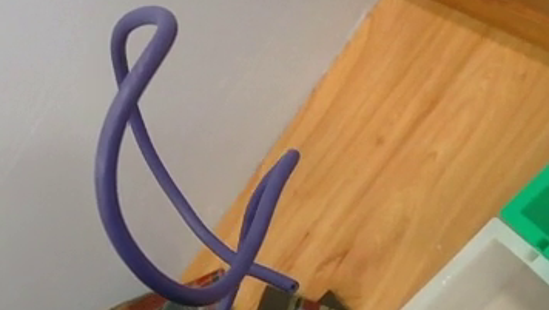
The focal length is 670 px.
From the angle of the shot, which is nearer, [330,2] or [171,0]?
[171,0]

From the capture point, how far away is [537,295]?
1.582 ft

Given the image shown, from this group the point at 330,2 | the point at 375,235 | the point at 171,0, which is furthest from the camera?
the point at 330,2

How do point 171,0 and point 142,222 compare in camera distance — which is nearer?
point 171,0

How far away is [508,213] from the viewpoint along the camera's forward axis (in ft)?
1.432

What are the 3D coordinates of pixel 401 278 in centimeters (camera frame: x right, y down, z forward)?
(10.1, 10.1, 54.4)

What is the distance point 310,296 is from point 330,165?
0.122 meters

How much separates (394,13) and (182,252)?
0.302 metres

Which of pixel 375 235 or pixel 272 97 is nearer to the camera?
pixel 375 235

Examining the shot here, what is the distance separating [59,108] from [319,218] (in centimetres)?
24.8

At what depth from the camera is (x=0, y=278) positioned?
0.535 metres

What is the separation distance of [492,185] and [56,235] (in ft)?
1.171

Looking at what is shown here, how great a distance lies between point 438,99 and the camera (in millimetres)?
587

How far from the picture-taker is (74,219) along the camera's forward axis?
0.558 metres

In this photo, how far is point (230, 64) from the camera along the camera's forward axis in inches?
23.17

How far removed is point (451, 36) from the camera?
60.5cm

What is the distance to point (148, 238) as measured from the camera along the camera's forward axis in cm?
62.0

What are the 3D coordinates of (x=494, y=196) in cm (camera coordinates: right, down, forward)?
(16.7, 3.4, 53.0)

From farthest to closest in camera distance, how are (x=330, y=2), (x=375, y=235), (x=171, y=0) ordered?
(x=330, y=2)
(x=375, y=235)
(x=171, y=0)

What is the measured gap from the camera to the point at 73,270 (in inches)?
22.88

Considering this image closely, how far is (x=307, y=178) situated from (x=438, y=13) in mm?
184

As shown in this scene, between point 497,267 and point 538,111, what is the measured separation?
13.9 centimetres

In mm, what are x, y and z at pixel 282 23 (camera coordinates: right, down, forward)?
(5, -113, 605)
